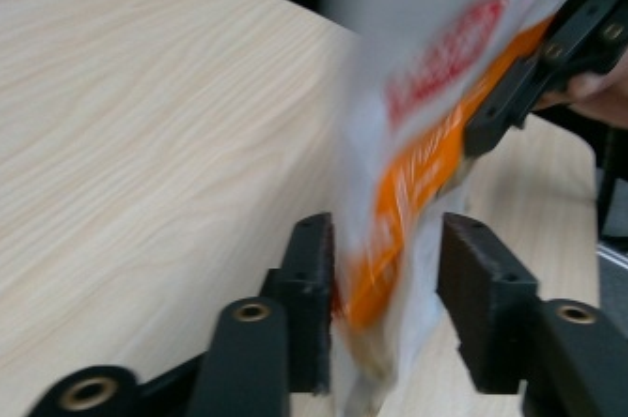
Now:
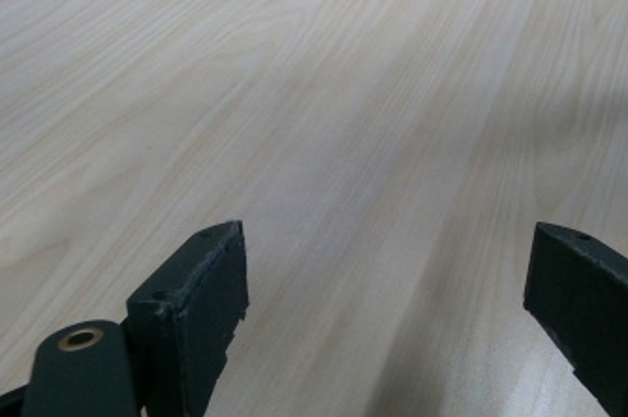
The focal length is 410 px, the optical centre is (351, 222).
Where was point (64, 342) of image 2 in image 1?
on the gripper
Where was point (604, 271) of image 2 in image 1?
on the gripper
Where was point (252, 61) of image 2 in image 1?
[177, 276]
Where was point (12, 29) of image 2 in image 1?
out of view
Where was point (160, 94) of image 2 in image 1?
[60, 321]
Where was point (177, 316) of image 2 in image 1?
on the gripper
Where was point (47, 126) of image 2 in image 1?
out of view
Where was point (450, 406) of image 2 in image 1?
out of view
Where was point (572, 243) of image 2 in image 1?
on the gripper
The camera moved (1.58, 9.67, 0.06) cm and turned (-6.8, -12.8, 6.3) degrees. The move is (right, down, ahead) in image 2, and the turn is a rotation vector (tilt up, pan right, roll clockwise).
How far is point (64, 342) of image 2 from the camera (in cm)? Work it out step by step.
In image 1: it moves with the camera, so can't triangulate
Depth by eye: about 6.3 cm
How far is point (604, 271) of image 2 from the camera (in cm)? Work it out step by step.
In image 1: it moves with the camera, so can't triangulate
Depth by eye: about 7.7 cm
